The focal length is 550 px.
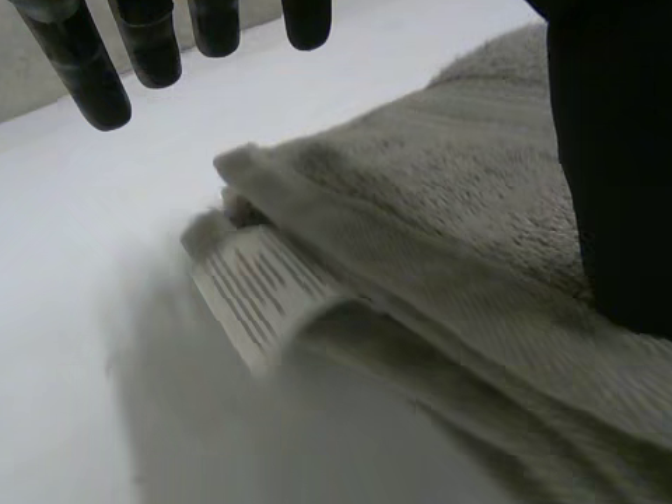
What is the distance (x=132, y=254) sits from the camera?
0.26 metres

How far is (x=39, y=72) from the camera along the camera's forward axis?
576 millimetres

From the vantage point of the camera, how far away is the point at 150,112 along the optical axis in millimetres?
441

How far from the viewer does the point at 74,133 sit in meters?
0.45

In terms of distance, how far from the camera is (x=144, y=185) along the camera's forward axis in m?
0.32

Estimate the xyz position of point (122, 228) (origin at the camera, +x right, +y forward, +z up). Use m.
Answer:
(-0.109, 0.278, 0.012)

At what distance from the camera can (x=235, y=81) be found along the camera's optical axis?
0.46 m

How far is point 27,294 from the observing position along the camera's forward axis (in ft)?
0.81

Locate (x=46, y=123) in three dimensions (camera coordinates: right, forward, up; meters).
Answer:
(-0.269, 0.506, 0.119)

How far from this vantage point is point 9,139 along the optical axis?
1.632 ft

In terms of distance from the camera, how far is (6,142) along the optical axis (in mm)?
490
